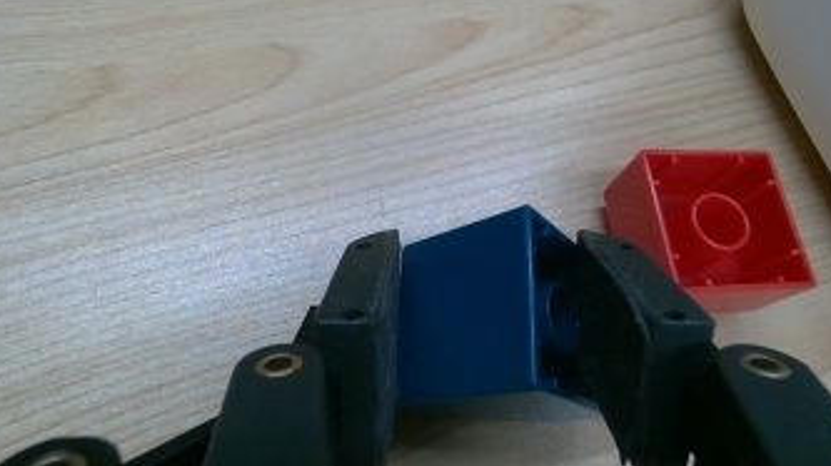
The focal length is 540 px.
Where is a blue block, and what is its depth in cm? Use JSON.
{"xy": [487, 332], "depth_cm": 8.1}
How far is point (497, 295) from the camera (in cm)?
8.2
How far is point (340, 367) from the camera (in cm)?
7.3
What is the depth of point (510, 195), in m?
0.130
